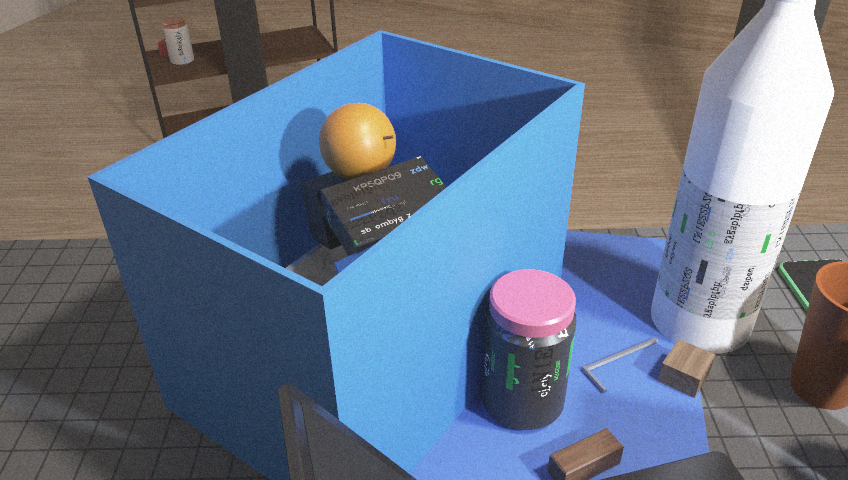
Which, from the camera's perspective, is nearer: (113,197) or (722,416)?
(113,197)

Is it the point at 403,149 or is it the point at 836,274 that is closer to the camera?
the point at 836,274

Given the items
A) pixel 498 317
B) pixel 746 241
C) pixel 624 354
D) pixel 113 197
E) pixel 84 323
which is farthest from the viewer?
pixel 84 323

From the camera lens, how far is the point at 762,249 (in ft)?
1.88

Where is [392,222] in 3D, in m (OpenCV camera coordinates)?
(-0.023, -0.013, 0.528)

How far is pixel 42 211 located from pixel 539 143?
196.9 cm

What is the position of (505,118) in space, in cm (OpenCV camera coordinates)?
(6.9, -10.3, 62.3)

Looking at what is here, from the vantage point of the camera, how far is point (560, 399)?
1.853ft

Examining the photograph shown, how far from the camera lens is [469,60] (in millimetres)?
615

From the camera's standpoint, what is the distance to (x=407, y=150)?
2.335 ft

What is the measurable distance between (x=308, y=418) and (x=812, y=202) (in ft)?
6.80

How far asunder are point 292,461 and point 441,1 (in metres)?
3.16

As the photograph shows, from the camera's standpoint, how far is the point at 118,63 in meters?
2.95

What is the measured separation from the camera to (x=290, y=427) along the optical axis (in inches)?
14.54

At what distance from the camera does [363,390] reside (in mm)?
444

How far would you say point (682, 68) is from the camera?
2830 millimetres

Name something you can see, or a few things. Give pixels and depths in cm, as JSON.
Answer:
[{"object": "jar", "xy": [527, 348], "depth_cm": 51.7}, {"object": "block", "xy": [586, 457], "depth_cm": 52.9}]

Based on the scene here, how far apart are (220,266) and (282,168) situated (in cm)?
20.1
